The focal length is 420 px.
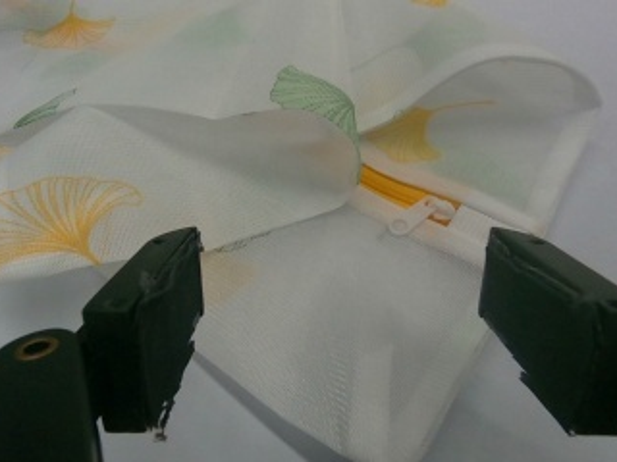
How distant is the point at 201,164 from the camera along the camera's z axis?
0.516ft

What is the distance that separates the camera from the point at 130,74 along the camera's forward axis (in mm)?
170

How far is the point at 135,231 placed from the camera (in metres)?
0.142

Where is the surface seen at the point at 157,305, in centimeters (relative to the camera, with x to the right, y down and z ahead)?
(-2.6, 1.3, 7.2)

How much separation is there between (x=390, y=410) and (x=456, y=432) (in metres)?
0.019

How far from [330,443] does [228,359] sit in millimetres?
40

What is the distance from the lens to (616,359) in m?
0.065

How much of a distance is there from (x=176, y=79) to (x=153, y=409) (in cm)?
13.2

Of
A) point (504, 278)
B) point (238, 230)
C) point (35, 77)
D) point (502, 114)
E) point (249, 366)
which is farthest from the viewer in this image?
point (35, 77)

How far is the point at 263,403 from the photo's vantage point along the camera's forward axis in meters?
0.124

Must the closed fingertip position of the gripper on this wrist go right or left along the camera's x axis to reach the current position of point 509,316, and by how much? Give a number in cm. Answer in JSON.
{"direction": "right", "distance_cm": 3.3}

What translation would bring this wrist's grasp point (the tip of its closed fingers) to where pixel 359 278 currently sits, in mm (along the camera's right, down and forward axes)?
(10, 10, 33)

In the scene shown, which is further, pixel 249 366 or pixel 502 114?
pixel 502 114

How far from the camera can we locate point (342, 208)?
162mm

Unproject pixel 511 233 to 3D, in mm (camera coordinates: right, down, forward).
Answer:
(45, 1, 92)

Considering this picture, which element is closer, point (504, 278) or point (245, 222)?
point (504, 278)

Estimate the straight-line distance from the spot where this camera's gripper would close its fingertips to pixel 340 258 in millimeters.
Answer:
38

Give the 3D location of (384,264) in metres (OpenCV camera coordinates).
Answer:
(0.027, 0.012, 0.148)

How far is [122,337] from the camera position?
66mm

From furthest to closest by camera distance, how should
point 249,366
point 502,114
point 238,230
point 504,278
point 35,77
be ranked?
point 35,77 → point 502,114 → point 238,230 → point 249,366 → point 504,278

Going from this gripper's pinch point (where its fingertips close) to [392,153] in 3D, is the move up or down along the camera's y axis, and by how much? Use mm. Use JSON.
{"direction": "up", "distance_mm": 39}

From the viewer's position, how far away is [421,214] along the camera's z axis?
0.159 m

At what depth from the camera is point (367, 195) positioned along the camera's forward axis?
165 mm

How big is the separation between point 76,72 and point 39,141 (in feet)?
0.294

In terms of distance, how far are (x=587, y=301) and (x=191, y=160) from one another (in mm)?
131

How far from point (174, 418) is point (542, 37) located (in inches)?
9.59

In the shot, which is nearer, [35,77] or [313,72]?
[313,72]
